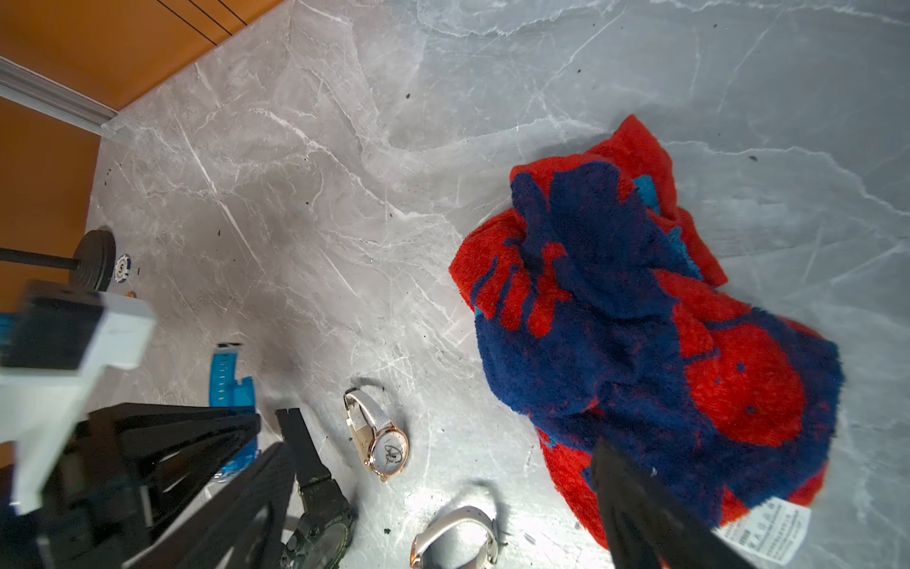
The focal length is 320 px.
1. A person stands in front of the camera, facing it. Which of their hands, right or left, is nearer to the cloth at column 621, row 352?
Left.
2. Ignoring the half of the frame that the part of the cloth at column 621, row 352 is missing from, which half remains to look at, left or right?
Right.
